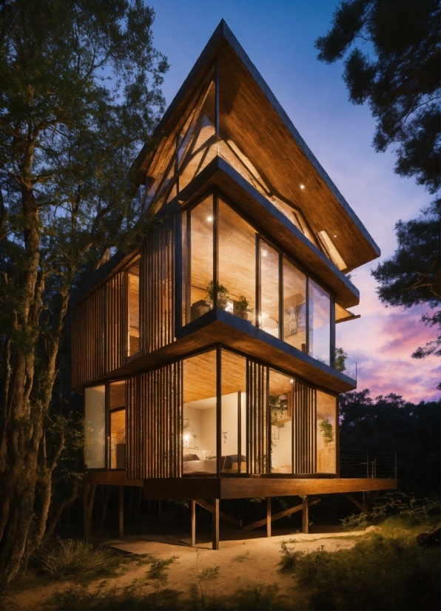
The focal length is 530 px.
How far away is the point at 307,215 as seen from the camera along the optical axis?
14141 millimetres

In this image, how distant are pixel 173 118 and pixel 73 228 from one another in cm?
335

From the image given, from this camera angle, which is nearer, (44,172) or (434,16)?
(434,16)

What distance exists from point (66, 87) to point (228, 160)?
13.1ft

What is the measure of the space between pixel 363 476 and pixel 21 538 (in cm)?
1184

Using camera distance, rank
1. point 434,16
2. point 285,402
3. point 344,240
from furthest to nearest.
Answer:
point 344,240, point 285,402, point 434,16

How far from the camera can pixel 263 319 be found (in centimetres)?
1159

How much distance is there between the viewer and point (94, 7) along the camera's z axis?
10508mm

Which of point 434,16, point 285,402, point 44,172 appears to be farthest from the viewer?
point 285,402

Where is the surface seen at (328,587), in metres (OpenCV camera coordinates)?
(1.41, 3.71, 6.95)

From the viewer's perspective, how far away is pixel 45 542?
35.4 ft

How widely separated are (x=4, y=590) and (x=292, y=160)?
33.9 feet

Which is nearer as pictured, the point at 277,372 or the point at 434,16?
the point at 434,16

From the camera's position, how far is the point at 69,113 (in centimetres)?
953

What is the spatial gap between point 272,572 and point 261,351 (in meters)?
3.88

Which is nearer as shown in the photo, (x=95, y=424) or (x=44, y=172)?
(x=44, y=172)

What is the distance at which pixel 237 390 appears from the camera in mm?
12602

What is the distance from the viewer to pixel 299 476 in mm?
12008

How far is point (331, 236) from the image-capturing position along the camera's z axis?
1497 centimetres

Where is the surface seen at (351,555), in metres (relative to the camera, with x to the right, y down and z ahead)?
(2.17, 4.13, 8.74)

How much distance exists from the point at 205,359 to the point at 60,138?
17.7ft

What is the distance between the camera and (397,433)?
24.0m

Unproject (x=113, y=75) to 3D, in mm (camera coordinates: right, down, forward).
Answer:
(-2387, -5129, 11805)
